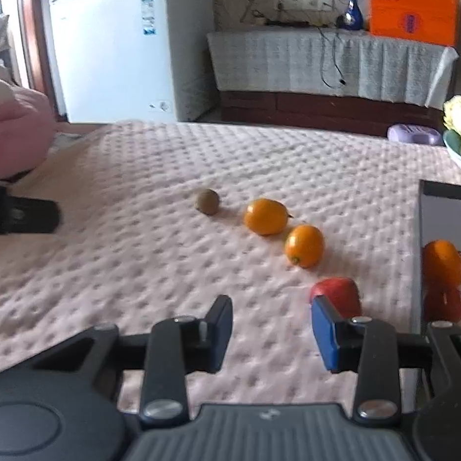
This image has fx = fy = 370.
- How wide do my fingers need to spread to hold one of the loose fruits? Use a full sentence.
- A grasp on one of the loose fruits requires a jaw opening of about 0.040m.
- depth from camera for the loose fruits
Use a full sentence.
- Looking through the camera, the loose fruits are about 0.318m away.
